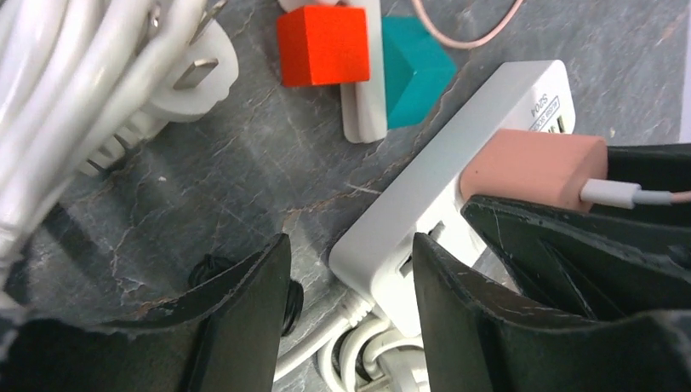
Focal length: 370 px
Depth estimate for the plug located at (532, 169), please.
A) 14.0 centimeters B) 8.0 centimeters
A) 14.0 centimeters

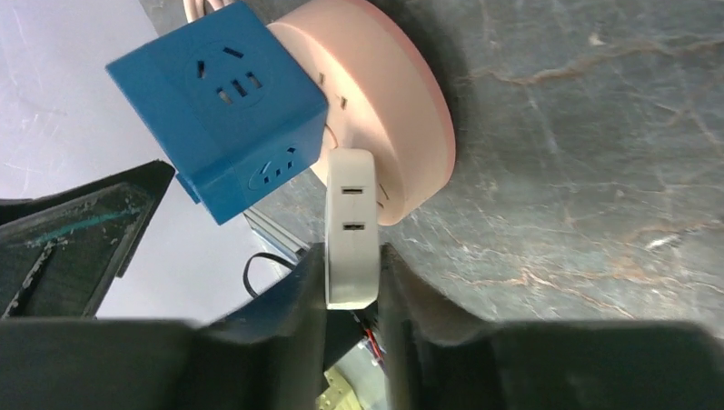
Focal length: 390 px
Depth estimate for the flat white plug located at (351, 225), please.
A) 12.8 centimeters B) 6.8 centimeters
A) 12.8 centimeters

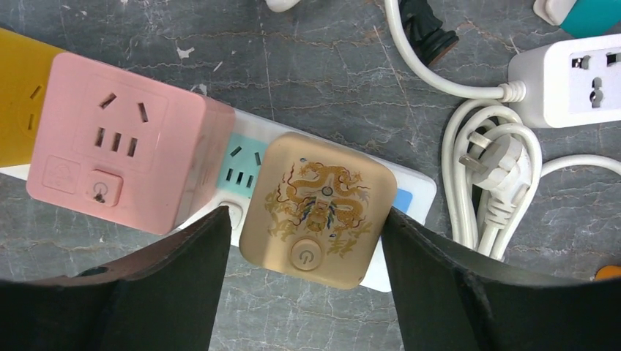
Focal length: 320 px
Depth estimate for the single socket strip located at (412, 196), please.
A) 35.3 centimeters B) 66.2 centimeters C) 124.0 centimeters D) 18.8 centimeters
D) 18.8 centimeters

